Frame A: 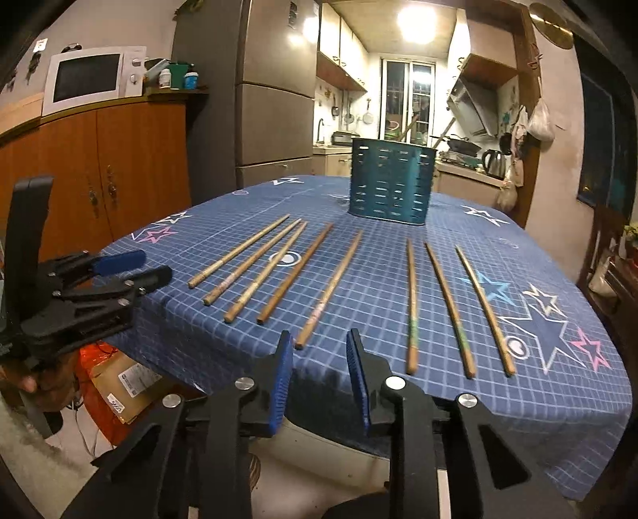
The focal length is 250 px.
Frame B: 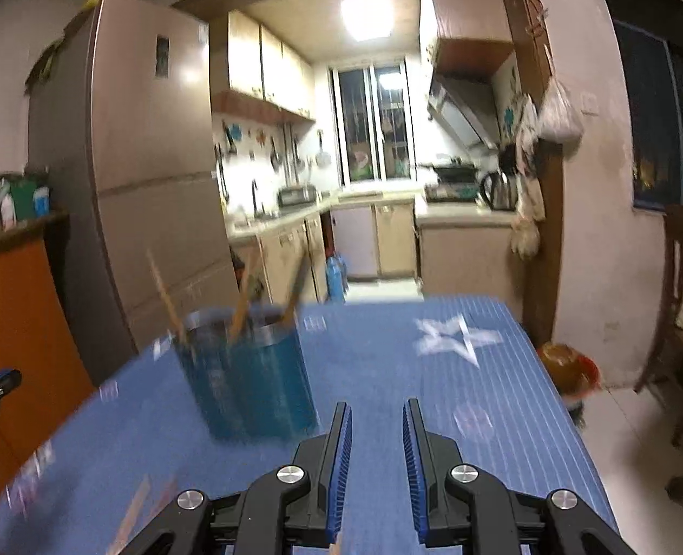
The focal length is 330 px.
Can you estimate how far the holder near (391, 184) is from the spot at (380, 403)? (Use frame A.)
381 mm.

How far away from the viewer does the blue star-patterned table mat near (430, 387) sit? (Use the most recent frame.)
409 mm.

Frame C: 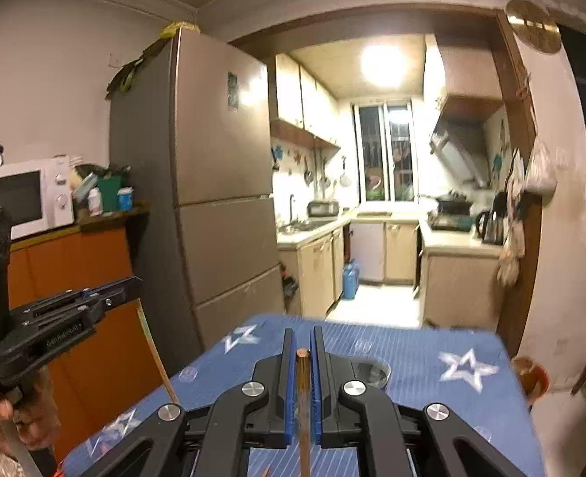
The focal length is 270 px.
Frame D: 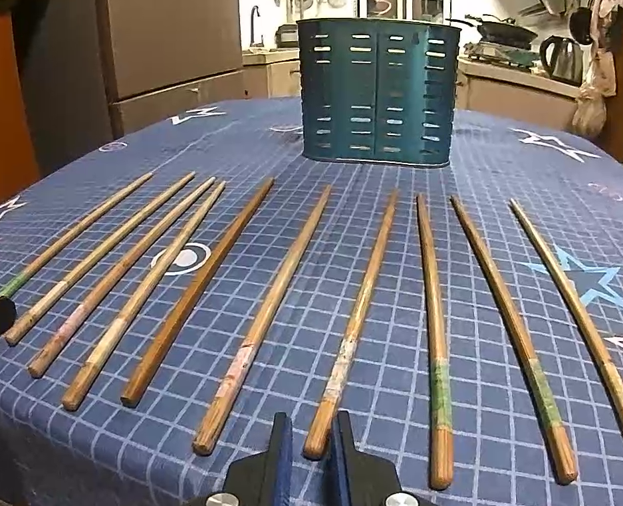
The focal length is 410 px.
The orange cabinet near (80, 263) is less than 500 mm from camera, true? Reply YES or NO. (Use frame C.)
NO.

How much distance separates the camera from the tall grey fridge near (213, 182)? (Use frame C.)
960 mm.

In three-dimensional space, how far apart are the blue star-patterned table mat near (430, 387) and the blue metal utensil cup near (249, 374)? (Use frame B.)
234 mm.

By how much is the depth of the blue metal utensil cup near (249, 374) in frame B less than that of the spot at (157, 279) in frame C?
672 mm.

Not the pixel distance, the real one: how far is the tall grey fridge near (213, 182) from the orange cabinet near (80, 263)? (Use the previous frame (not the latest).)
565 mm.

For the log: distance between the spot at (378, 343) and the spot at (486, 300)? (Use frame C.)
1137 mm.

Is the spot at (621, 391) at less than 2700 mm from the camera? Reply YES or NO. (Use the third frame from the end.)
YES.

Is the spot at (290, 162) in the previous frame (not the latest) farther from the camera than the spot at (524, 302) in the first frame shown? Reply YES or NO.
YES.

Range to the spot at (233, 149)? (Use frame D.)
443 mm.

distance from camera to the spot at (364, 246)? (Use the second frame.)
3060 mm.

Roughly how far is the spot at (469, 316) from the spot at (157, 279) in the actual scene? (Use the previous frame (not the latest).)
1687 mm.

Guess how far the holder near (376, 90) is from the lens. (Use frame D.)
352 mm.

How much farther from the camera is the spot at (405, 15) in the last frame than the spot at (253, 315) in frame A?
2827 mm.

